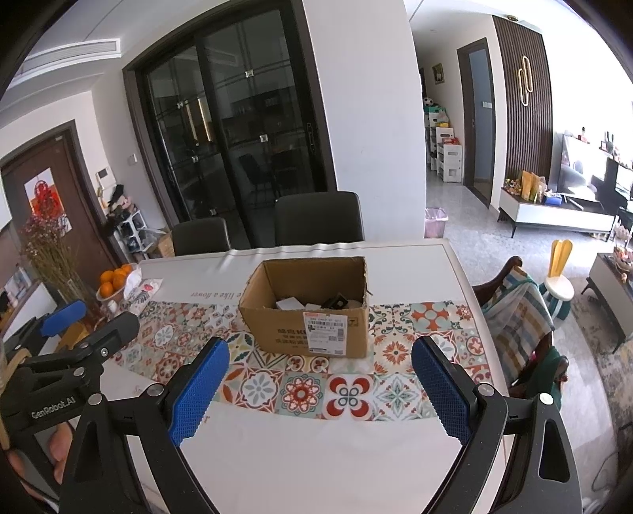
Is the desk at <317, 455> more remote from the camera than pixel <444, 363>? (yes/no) Yes
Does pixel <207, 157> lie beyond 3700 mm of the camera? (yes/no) No
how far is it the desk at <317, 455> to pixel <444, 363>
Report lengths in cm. Around 36 cm, point to point.
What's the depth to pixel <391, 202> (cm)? It's roughly 154 cm from the lens.
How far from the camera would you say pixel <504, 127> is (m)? It's 1.57 m away.
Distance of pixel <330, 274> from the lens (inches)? Around 21 in.
